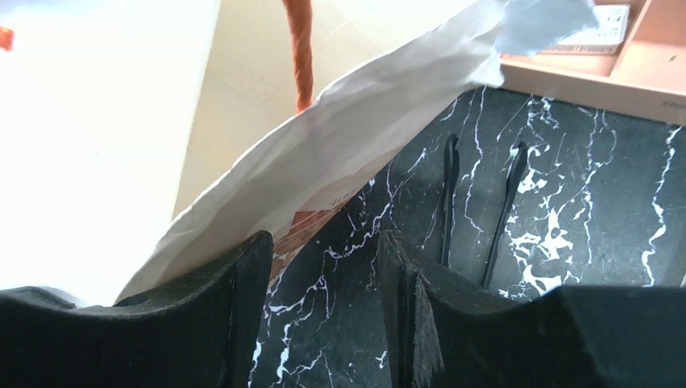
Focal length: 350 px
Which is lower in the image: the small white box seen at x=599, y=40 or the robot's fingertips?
the robot's fingertips
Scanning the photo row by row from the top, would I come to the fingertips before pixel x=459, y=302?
yes
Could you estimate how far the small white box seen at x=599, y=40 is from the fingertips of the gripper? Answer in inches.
10.1 inches
